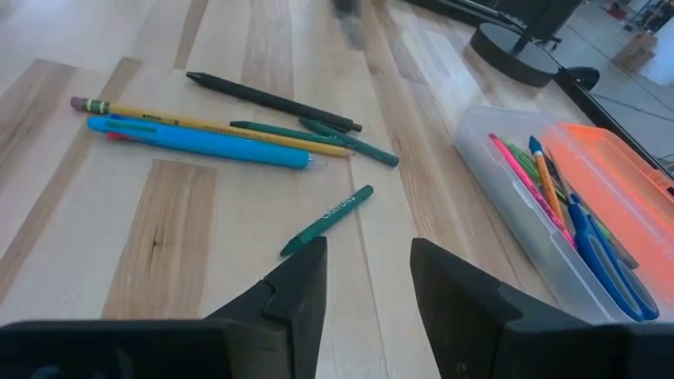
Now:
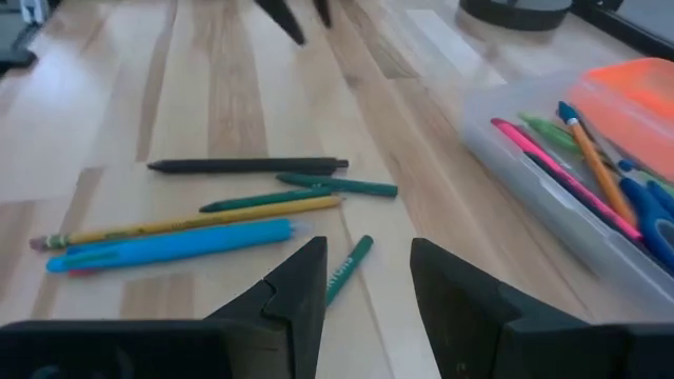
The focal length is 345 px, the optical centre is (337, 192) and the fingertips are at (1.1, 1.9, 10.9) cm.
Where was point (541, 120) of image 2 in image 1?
[516, 146]
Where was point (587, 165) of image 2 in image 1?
[545, 188]
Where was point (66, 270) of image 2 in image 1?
[105, 130]
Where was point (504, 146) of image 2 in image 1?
[491, 152]
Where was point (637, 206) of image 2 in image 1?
[575, 224]
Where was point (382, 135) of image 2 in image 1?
[391, 118]
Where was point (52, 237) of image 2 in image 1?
[92, 101]
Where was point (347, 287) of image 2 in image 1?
[346, 218]
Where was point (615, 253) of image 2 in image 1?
[555, 248]
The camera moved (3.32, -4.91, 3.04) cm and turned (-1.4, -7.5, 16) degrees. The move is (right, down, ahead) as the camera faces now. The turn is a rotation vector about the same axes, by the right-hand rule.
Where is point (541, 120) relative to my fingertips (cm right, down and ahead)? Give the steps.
In image 1: (516, 146)
Lens distortion: small
Corrected for the turn = (516, 146) rotated by (1.4, 7.5, -16) degrees = (555, 75)
Shift in y = 75 - 120 = -45 px
Pixels from centre = 75 - 192 = -117 px
Depth = (focal length * move down - pixels from centre * move ahead) / shift = (345 * (-4.91) - (-117) * 3.04) / (-45) = (-1693.95 - (-355.68)) / (-45) = -1338.27 / (-45) = 29.7 cm
Right of the camera ~ 17.8 cm
Down from the camera ~ -6.3 cm
Offset = (right, down, depth) - fingertips = (17.8, -6.3, 29.7) - (1.1, 1.9, 10.9) = (16.7, -8.2, 18.8) cm
Would closing now pinch that exact spot? no
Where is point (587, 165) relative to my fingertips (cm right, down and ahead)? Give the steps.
In image 1: (545, 188)
Lens distortion: small
Corrected for the turn = (545, 188) rotated by (1.4, 7.5, -16) degrees = (601, 109)
Shift in y = 109 - 165 = -56 px
Pixels from centre = 109 - 192 = -83 px
Depth = (focal length * move down - pixels from centre * move ahead) / shift = (345 * (-4.91) - (-83) * 3.04) / (-56) = (-1693.95 - (-252.32)) / (-56) = -1441.63 / (-56) = 25.7 cm
Right of the camera ~ 18.8 cm
Down from the camera ~ -2.0 cm
Offset = (right, down, depth) - fingertips = (18.8, -2.0, 25.7) - (1.1, 1.9, 10.9) = (17.7, -3.9, 14.8) cm
Would closing now pinch that exact spot? no
